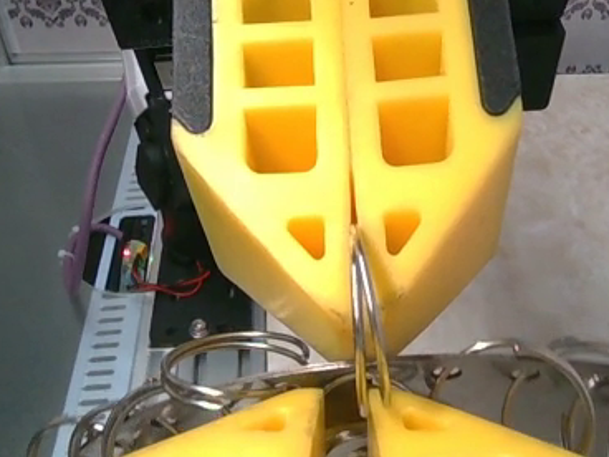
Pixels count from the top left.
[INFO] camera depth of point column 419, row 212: 9cm
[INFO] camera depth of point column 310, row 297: 9cm
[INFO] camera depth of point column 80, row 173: 60cm
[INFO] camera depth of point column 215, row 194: 9cm
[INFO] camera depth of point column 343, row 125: 9cm
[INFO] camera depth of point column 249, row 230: 9cm
